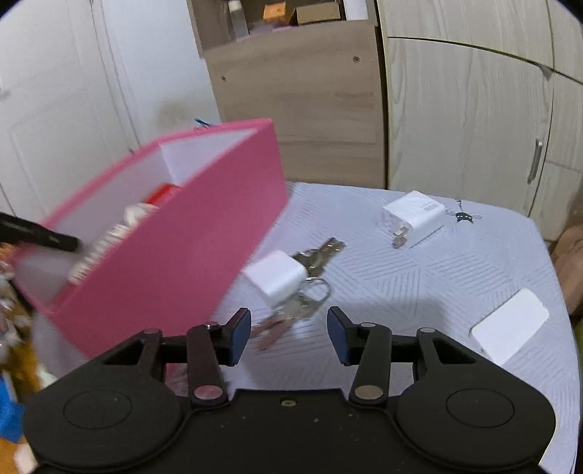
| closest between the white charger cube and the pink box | the pink box |
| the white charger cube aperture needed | 1.7 inches |
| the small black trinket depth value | 10.8 inches |
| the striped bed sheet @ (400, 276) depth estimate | 8.9 inches |
